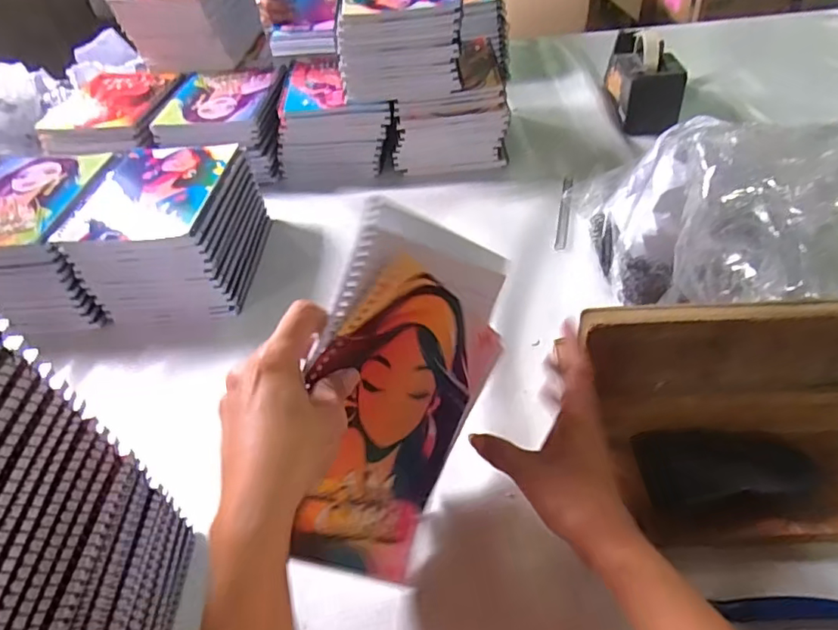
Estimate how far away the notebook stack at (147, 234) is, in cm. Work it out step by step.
Endpoints: (49, 237), (268, 237)
True size ≈ 26.6 cm
Apparent size = 268 − 49 = 219 px
Focal length ≈ 550 px
Distance from the camera = focal length × true size ÷ apparent size = 550 × 26.6 ÷ 219 = 66.8 cm
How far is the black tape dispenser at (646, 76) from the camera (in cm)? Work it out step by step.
Endpoints: (645, 29), (645, 135)
True size ≈ 16.7 cm
Apparent size = 135 − 29 = 106 px
Distance from the camera = focal length × true size ÷ apparent size = 550 × 16.7 ÷ 106 = 86.7 cm
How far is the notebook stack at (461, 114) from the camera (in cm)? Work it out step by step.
Endpoints: (467, 41), (467, 171)
True size ≈ 19.8 cm
Apparent size = 171 − 41 = 130 px
Distance from the camera = focal length × true size ÷ apparent size = 550 × 19.8 ÷ 130 = 83.8 cm
